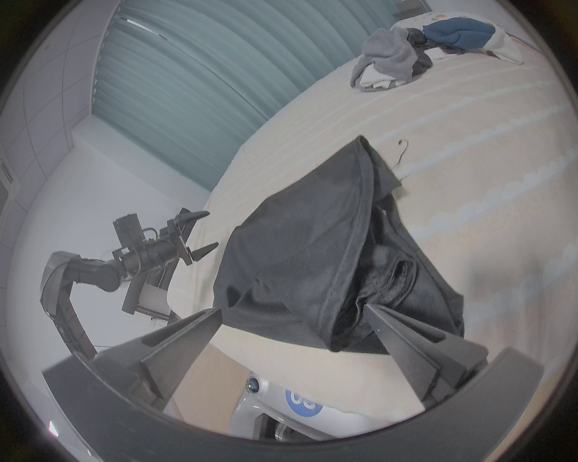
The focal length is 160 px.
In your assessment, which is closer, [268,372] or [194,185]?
[268,372]

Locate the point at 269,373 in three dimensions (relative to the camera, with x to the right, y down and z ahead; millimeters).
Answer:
(-23, 167, 144)

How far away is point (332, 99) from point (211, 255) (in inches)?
24.19

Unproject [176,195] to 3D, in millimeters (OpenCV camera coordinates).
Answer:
(-1692, -538, 2015)

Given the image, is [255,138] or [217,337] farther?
[255,138]

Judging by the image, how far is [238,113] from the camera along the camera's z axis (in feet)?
4.311

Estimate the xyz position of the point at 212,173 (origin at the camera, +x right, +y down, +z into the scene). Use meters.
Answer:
(-1.110, -0.851, 2.055)

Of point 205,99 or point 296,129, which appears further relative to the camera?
point 205,99

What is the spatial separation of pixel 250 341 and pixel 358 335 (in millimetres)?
145

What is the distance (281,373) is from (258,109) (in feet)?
5.855

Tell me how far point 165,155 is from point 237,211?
2.381 m

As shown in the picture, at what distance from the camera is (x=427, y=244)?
0.101 metres

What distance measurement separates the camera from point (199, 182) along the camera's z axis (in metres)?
2.245

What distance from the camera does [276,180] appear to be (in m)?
0.352

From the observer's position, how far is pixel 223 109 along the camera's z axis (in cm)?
127.8

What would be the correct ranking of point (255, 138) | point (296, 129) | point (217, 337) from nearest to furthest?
point (217, 337)
point (296, 129)
point (255, 138)

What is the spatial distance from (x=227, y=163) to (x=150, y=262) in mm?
1984

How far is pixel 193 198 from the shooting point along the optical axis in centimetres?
221.3

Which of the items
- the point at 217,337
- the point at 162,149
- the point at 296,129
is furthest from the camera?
the point at 162,149

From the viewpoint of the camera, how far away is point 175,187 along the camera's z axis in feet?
6.612

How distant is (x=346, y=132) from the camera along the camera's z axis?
0.253m

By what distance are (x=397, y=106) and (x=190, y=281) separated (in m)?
0.708

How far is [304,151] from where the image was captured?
0.330 metres
